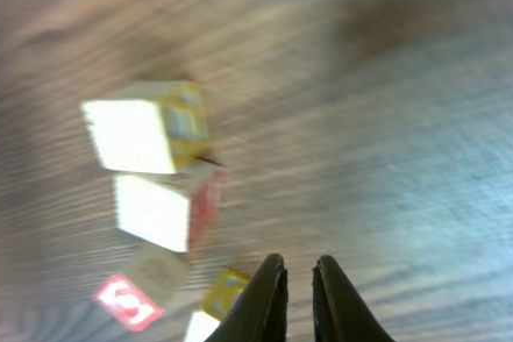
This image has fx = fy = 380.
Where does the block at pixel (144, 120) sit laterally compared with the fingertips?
Left 5.6 cm
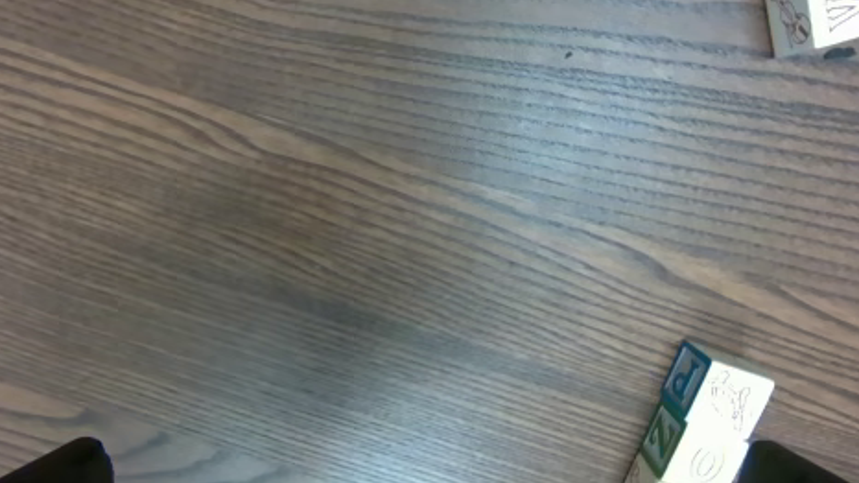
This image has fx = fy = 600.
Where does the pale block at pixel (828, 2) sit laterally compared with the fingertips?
Right 15.9 cm
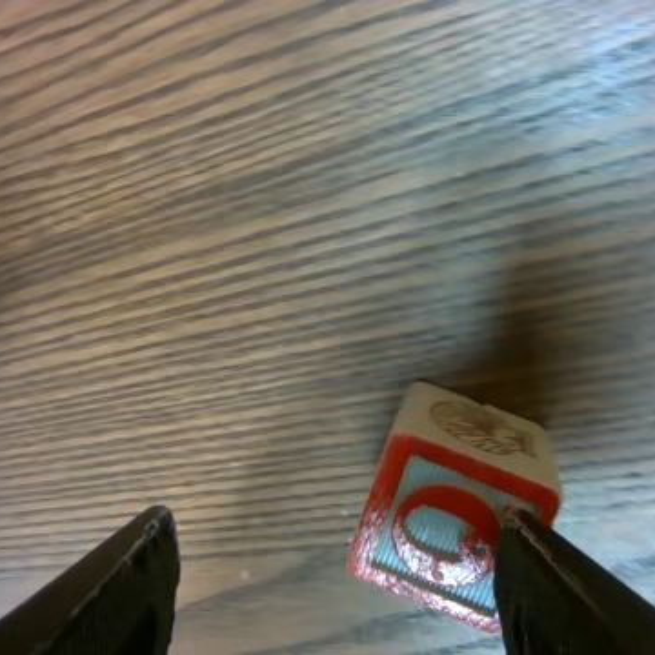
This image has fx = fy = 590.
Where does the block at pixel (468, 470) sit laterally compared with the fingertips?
Right 2.2 cm
